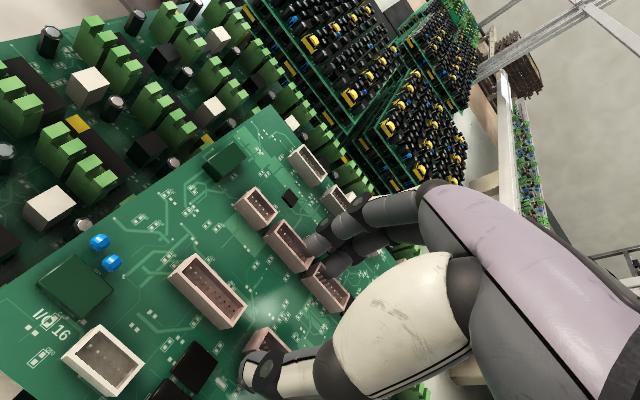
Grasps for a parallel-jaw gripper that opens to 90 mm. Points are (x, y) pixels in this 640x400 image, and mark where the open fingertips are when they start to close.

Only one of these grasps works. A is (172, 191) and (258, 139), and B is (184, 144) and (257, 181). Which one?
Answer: A

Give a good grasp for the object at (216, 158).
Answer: [[189, 196], [249, 138]]

